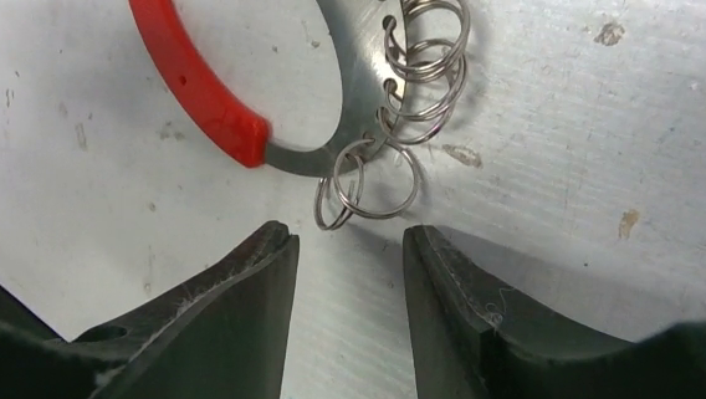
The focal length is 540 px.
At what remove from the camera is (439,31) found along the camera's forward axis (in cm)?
13.8

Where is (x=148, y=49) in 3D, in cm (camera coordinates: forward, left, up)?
(19.4, 7.4, 5.5)

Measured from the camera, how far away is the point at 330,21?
15.5cm

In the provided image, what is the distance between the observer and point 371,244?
0.162m

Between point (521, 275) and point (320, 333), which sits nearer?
point (521, 275)

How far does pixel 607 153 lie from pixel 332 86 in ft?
0.255

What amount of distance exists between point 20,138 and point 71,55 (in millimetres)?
63

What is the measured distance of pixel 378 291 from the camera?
0.539ft

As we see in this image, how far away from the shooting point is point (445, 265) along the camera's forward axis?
107mm

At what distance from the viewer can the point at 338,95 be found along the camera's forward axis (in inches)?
6.23

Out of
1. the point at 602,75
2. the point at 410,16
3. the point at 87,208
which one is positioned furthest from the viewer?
the point at 87,208

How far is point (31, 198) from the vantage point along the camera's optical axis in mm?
266

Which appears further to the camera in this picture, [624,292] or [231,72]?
[231,72]

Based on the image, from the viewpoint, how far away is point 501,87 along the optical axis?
0.132 m

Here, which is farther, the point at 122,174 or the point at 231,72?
the point at 122,174

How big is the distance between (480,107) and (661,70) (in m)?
0.041

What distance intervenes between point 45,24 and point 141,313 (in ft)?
0.668

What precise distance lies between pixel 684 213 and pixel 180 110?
16.1 centimetres

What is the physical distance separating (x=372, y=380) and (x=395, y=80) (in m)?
0.093

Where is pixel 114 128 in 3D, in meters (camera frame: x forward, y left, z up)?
(0.220, 0.097, 0.029)

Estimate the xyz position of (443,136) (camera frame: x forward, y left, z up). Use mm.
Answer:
(143, -24, 17)

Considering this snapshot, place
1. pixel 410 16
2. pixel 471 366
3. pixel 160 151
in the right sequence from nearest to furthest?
pixel 471 366, pixel 410 16, pixel 160 151

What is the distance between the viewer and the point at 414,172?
0.150 metres
